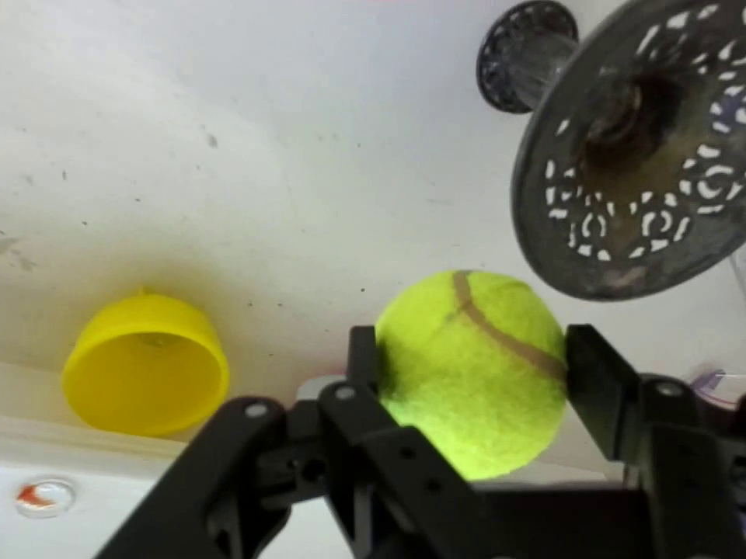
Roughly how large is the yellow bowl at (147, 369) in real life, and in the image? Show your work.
Physical span ≈ 5.9 cm
Edge pixels: (65, 395), (217, 340)
Apparent span = √((217 - 65)² + (395 - 340)²) = 162 px
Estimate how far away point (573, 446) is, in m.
0.391
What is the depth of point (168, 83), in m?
0.186
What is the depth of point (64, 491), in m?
0.182
